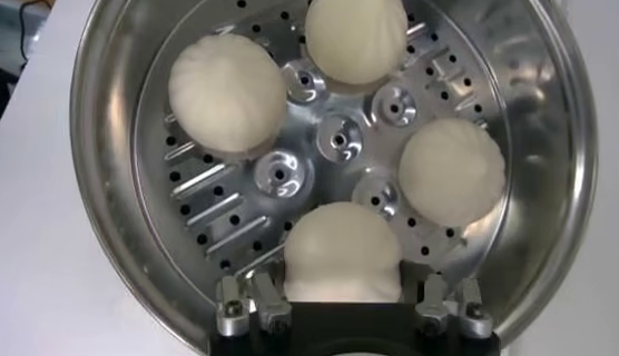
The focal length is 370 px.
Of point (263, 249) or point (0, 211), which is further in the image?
point (0, 211)

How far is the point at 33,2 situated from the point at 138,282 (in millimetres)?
1094

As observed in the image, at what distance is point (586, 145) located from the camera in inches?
8.01

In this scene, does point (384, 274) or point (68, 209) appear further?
point (68, 209)

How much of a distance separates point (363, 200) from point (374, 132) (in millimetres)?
52

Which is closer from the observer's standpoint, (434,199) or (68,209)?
(434,199)

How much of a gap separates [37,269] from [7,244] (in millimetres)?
38

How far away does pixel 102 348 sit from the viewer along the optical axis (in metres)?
0.36

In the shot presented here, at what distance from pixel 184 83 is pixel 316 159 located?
10.1cm

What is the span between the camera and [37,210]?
1.210 feet

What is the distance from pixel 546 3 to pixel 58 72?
1.462 feet

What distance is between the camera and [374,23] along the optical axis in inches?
9.58

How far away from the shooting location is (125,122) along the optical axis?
0.23 meters

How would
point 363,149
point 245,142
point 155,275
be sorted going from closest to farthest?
1. point 155,275
2. point 245,142
3. point 363,149

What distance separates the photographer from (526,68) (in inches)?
9.69

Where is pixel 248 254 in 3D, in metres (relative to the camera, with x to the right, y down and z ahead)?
(-0.041, 0.052, 0.249)

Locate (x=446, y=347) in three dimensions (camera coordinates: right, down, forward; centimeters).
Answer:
(5.3, 6.6, 13.7)

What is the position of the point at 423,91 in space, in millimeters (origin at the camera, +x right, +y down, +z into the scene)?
(89, -67, 281)

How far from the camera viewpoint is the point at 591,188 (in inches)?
7.87

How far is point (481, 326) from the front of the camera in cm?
14.0

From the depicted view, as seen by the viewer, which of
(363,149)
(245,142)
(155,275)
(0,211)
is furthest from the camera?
(0,211)

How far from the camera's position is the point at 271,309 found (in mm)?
150

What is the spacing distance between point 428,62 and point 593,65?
348 millimetres
